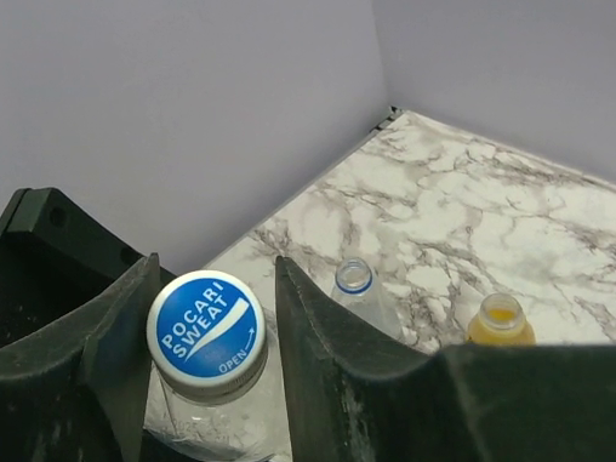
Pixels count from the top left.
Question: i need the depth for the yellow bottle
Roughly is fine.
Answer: 0.35 meters

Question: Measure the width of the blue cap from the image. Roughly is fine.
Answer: 0.03 meters

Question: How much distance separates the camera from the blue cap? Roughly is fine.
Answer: 0.11 meters

